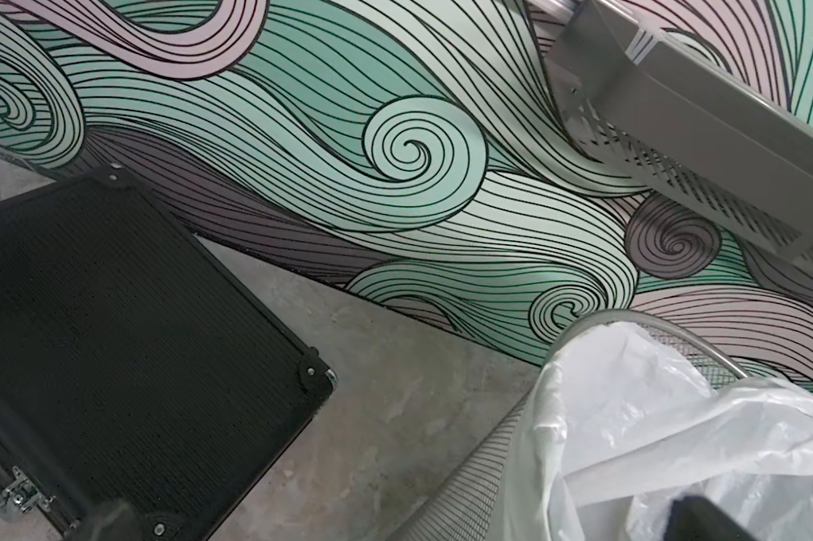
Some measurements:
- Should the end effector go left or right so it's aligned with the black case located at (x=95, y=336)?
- Left.
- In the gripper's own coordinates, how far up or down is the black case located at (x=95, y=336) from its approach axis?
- 172 mm down.
